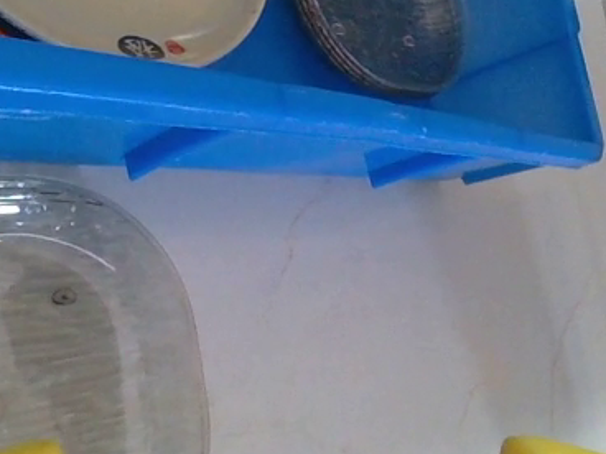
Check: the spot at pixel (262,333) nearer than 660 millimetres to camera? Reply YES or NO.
YES.
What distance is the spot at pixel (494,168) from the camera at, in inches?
15.4 inches.
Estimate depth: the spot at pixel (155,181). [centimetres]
26.5 centimetres.
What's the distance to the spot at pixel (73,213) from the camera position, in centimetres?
23.5 centimetres.
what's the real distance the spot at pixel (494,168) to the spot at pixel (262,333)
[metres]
0.186 metres.
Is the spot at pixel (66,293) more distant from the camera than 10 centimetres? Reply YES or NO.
YES.
